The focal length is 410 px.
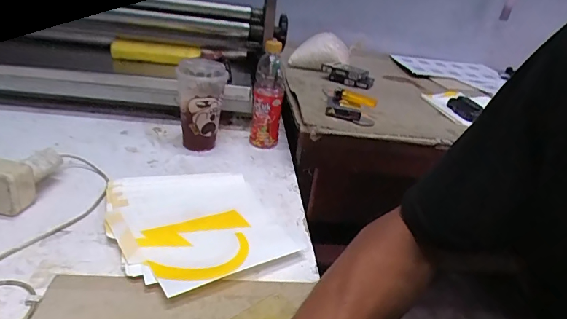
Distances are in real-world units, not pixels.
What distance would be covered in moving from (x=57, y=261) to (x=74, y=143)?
1.251 ft

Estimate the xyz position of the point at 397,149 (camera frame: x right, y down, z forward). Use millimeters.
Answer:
(196, -17, 705)

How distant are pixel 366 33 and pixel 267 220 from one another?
32.44 inches

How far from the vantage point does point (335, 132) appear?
2.204ft

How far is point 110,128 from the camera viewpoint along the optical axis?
83.5 centimetres

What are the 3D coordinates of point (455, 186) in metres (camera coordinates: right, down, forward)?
(0.156, 0.024, 0.371)

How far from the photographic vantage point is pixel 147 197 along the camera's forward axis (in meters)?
0.571

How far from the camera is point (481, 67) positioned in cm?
133.6

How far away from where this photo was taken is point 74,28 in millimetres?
940

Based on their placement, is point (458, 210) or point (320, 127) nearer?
point (458, 210)

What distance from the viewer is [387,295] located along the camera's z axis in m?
0.346

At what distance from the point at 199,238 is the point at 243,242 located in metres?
0.053

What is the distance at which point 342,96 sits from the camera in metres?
0.759

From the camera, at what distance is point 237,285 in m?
0.443

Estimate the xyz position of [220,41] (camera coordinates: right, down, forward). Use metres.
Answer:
(-0.140, -0.261, 0.907)

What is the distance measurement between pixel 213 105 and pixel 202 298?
1.251ft

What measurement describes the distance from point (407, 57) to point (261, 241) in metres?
1.000

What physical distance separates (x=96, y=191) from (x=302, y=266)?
12.87 inches

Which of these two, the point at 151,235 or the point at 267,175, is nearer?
the point at 151,235

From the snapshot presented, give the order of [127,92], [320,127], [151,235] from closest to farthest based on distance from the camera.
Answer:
[151,235], [320,127], [127,92]

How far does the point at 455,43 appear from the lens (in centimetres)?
135.7

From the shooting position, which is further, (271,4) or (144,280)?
(271,4)

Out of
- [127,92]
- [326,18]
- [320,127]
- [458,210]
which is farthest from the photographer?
[326,18]
